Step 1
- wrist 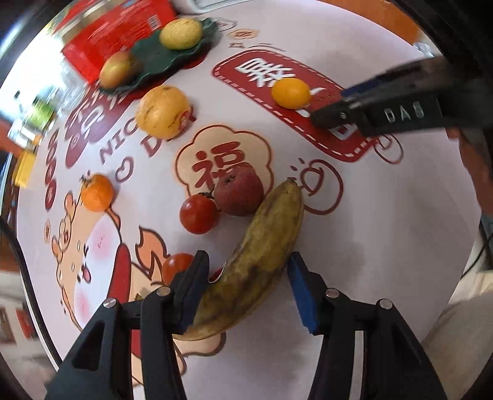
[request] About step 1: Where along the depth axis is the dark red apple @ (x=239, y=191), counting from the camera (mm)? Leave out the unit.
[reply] 115
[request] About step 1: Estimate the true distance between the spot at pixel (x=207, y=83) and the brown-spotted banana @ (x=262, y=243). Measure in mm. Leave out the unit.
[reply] 197
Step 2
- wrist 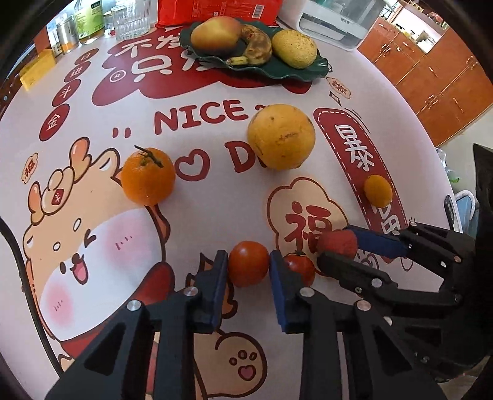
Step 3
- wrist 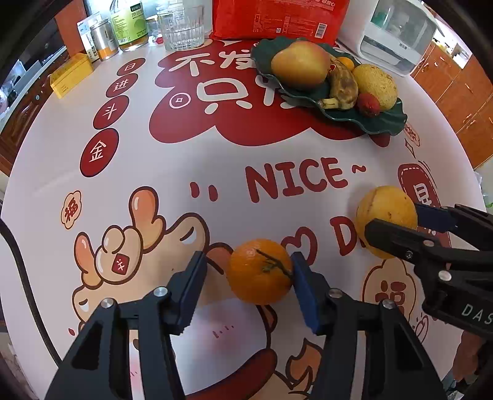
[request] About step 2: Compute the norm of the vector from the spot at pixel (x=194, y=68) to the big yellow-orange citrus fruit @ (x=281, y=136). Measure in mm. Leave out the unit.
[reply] 173
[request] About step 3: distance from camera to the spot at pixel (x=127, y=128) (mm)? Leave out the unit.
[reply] 162
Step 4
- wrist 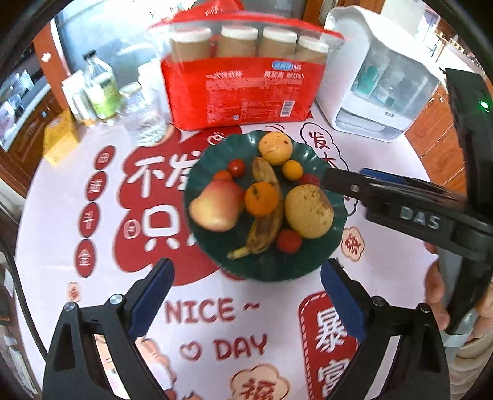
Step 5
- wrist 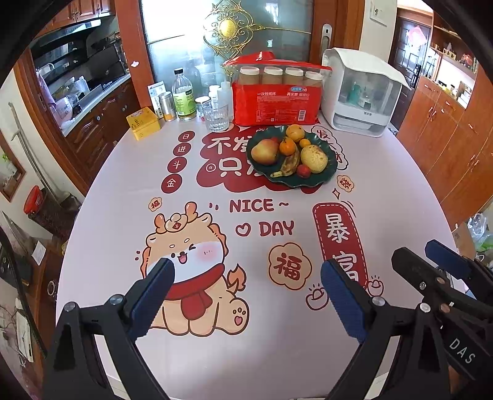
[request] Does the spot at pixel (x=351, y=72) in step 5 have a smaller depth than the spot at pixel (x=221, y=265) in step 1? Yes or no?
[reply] no
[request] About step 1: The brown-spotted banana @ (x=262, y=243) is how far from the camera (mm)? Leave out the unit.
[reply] 100
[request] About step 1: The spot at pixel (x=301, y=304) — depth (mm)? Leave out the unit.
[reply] 81
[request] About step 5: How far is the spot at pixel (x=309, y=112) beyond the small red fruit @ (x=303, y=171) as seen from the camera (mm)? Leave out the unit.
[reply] 126
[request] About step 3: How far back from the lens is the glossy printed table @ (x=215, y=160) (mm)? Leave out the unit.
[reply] 153
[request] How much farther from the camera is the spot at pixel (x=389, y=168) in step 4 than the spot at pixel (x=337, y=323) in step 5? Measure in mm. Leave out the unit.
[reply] 95
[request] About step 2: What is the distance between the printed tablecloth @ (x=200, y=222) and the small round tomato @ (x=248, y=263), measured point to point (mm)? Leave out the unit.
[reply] 48
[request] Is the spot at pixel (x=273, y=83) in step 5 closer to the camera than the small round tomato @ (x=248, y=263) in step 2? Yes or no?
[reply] no
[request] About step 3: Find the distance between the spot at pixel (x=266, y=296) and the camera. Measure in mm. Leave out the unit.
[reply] 96
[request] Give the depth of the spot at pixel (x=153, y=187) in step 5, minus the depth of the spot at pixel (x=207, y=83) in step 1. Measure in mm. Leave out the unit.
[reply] 249
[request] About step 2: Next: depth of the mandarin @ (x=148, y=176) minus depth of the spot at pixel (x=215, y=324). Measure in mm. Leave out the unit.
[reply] 36
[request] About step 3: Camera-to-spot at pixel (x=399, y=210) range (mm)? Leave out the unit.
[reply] 97
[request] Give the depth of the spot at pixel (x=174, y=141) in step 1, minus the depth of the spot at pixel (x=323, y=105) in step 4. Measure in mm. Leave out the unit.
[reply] -196
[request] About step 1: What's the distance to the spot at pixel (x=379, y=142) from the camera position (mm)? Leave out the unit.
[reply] 141
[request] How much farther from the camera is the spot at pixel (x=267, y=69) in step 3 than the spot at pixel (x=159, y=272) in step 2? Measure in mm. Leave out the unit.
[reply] 53
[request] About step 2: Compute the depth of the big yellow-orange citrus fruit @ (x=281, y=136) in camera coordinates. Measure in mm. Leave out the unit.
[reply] 119
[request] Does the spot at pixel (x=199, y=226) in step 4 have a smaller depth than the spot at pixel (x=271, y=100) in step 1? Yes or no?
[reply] no
